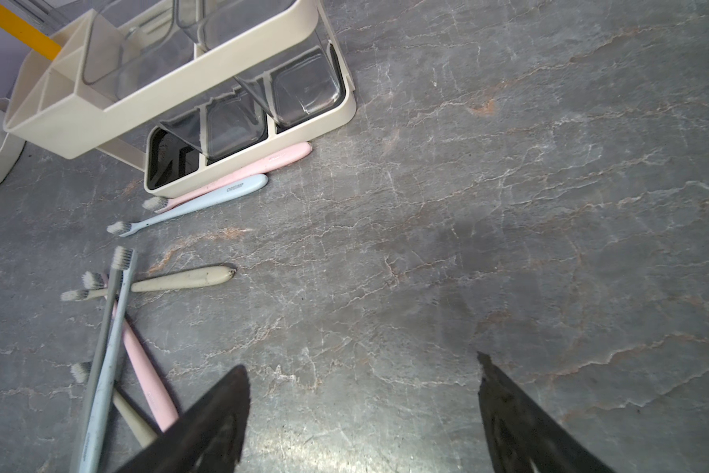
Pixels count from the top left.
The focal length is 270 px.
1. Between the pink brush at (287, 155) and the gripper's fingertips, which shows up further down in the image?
the gripper's fingertips
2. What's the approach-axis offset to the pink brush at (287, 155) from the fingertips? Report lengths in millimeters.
185 millimeters
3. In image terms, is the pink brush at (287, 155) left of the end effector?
yep
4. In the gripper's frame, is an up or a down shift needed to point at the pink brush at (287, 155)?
up
